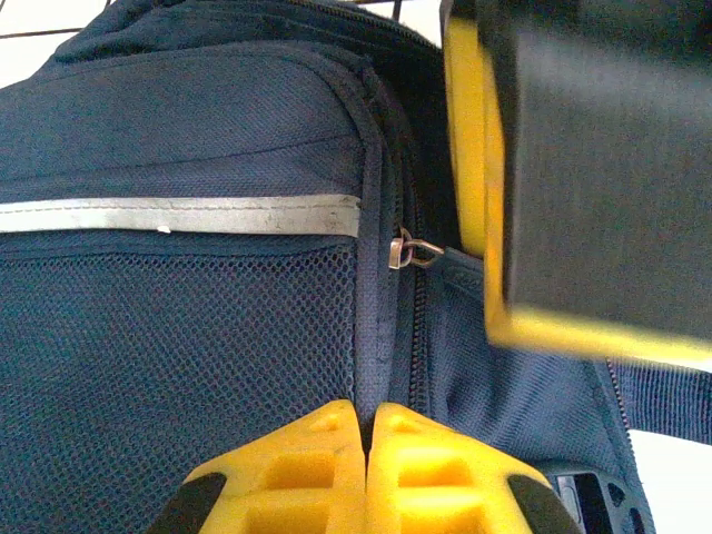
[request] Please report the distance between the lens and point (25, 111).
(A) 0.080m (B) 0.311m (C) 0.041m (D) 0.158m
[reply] D
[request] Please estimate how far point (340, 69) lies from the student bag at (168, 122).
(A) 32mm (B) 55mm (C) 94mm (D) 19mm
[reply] B
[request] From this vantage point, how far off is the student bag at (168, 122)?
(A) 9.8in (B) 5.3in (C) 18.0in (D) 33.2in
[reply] B
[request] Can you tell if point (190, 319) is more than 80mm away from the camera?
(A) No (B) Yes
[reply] B
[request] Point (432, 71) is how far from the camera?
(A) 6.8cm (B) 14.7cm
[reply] B
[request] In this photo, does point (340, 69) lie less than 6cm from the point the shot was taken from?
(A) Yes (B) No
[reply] B
